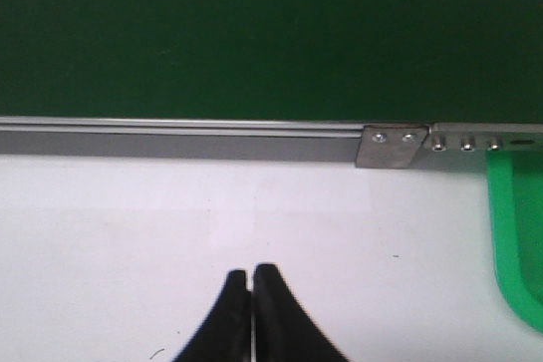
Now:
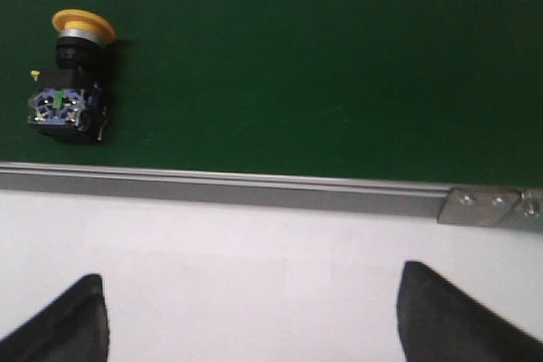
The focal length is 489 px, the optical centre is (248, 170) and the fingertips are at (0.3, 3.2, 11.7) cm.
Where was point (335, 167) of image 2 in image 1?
[252, 109]
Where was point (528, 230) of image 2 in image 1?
[439, 170]
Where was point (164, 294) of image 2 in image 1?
[84, 252]
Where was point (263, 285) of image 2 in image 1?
[187, 236]
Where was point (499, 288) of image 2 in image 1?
[412, 226]
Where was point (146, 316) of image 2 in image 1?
[65, 275]
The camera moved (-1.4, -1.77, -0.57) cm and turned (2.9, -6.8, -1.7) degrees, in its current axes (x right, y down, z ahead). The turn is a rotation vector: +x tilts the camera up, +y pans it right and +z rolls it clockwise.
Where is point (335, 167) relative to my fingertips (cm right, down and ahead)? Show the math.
In image 1: (252, 109)
Lens distortion: small
Corrected for the turn = (252, 109) rotated by (-2.9, 6.8, 1.7) degrees = (312, 135)
Parallax in y = 135 - 167 = -32 px
Pixels from centre = 135 - 170 = -35 px
Depth = (focal length * move down - pixels from centre * move ahead) / parallax = (489 * (-1.77) - (-35) * (-0.57)) / (-32) = (-865.53 - 19.95) / (-32) = -885.48 / (-32) = 27.7 cm
Right of the camera = (x - centre x) * depth / focal length = (335 - 248) * 27.7 / 489 = 4.9 cm
Down from the camera = (y - centre y) * depth / focal length = (167 - 170) * 27.7 / 489 = -0.2 cm
From the fingertips = (right, down, depth) - fingertips = (4.9, -0.2, 27.7) - (0.3, 3.2, 11.7) = (4.6, -3.4, 16.0) cm
Is that point where the fingertips would close? no
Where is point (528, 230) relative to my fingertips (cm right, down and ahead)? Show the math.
In image 1: (439, 170)
Lens distortion: small
Corrected for the turn = (439, 170) rotated by (-2.9, 6.8, 1.7) degrees = (509, 202)
Parallax in y = 202 - 230 = -28 px
Pixels from centre = 202 - 170 = 32 px
Depth = (focal length * move down - pixels from centre * move ahead) / parallax = (489 * (-1.77) - 32 * (-0.57)) / (-28) = (-865.53 - (-18.24)) / (-28) = -847.29 / (-28) = 30.3 cm
Right of the camera ≈ 17.2 cm
Down from the camera ≈ 3.7 cm
From the fingertips = (right, down, depth) - fingertips = (17.2, 3.7, 30.3) - (0.3, 3.2, 11.7) = (16.9, 0.5, 18.6) cm
Is that point where the fingertips would close? no
